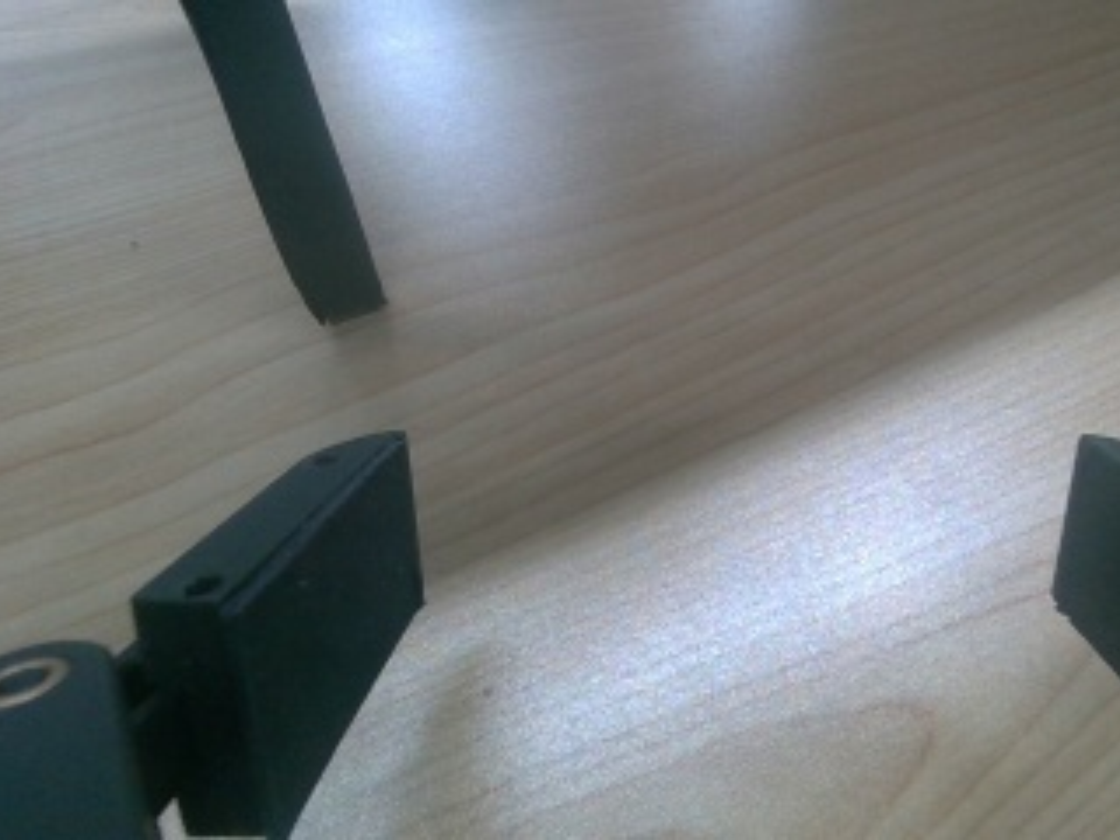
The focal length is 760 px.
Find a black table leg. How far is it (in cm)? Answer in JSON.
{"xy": [236, 57], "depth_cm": 11.2}
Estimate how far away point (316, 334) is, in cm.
15.7
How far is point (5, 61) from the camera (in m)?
0.22
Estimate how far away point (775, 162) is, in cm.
19.9
